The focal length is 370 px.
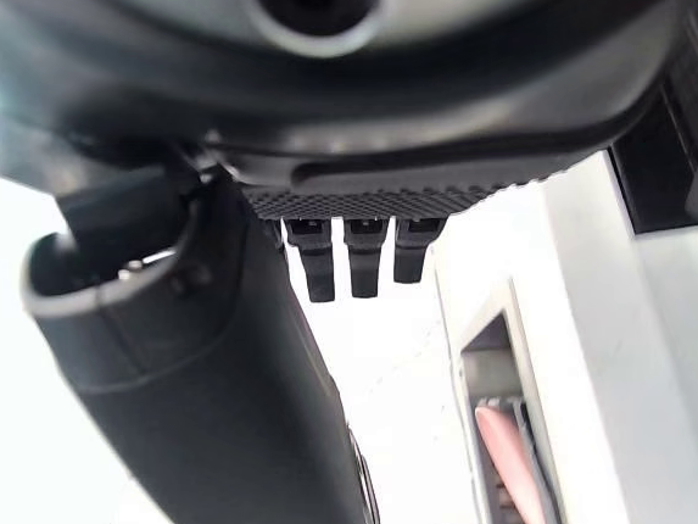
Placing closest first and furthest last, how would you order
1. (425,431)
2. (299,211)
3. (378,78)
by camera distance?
(378,78), (299,211), (425,431)

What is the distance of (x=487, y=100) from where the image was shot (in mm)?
49

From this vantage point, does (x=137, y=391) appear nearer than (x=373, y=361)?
Yes

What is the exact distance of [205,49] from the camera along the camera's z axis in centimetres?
4.4

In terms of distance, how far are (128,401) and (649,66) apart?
0.262 ft

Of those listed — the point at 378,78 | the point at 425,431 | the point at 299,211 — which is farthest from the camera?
the point at 425,431

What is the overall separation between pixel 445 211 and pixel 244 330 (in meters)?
0.067

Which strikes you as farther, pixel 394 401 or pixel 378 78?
pixel 394 401

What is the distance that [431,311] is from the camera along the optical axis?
2.714ft

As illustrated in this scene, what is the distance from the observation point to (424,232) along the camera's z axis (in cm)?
15.9

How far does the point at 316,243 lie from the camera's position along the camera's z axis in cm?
14.8

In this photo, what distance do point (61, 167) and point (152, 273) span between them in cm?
1.9

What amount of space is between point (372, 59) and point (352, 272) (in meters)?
0.140

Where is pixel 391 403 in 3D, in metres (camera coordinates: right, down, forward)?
(0.091, 0.304, 0.778)

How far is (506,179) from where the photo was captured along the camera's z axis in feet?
0.210

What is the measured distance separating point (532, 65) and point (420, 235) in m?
0.117

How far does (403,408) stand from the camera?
770mm

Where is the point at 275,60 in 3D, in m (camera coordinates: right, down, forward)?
(-0.009, -0.024, 0.045)

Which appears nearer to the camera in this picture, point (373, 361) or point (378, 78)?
point (378, 78)

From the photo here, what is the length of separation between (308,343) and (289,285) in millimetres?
11

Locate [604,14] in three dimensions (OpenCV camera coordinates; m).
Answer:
(0.029, -0.028, 0.042)

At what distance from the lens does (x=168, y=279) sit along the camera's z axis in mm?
47

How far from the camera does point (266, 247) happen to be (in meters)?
0.064
